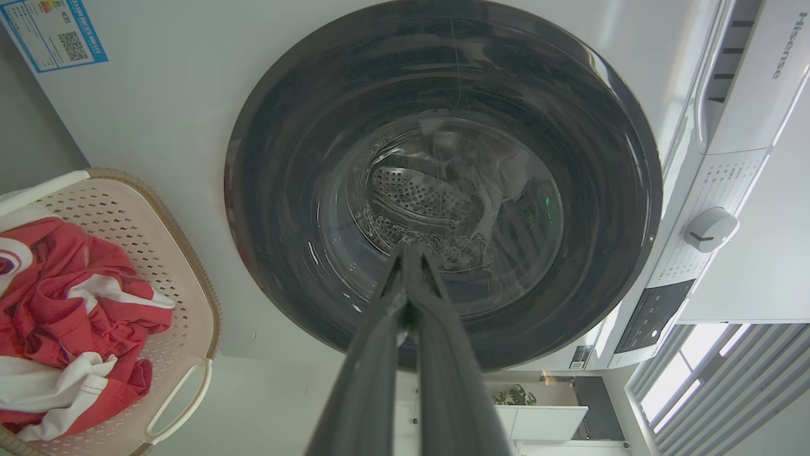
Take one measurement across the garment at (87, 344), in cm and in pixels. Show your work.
Actual size ~ 22.7 cm
Edges: (87, 234), (87, 428)
Size in the image = 428 - 234 = 194 px
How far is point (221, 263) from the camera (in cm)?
45.1
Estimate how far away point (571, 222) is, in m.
0.341
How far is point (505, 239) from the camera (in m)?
0.402
